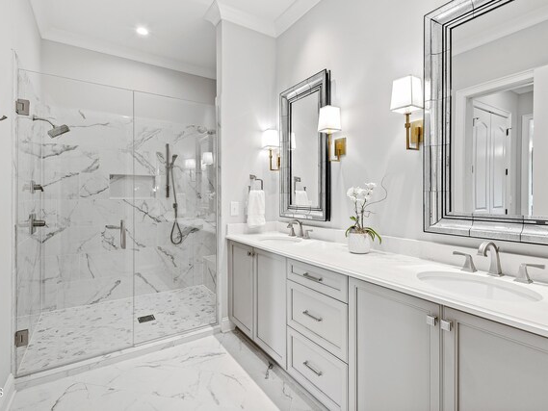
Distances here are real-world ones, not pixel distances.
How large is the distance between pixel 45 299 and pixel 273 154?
2212mm

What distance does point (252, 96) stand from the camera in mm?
2917

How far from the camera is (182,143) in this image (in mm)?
2709

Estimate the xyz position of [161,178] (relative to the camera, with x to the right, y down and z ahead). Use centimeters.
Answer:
(-96, -23, 264)

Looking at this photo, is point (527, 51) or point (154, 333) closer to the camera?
point (527, 51)

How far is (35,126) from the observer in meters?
2.19

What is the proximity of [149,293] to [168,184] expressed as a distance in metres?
0.96

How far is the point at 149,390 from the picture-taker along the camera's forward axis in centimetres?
189

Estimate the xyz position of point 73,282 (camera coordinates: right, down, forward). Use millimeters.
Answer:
(-1610, 621, 2492)

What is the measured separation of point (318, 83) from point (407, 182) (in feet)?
3.85

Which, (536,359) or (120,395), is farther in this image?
(120,395)

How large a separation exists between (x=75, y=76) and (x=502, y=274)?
397cm

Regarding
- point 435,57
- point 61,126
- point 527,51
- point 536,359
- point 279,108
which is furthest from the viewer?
point 279,108

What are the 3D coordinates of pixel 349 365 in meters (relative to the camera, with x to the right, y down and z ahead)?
(0.36, 0.76, 1.44)

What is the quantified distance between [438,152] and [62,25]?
3.56 metres

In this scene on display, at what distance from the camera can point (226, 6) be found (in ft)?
8.79

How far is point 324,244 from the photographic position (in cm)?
224

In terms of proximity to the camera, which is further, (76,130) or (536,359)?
(76,130)

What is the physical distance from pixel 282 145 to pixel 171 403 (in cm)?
214

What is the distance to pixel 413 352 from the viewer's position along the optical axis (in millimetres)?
1155

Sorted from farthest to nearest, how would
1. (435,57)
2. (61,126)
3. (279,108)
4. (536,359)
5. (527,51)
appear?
(279,108) > (61,126) > (435,57) > (527,51) > (536,359)

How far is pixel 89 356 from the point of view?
2216 millimetres

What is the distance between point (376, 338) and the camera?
131 centimetres
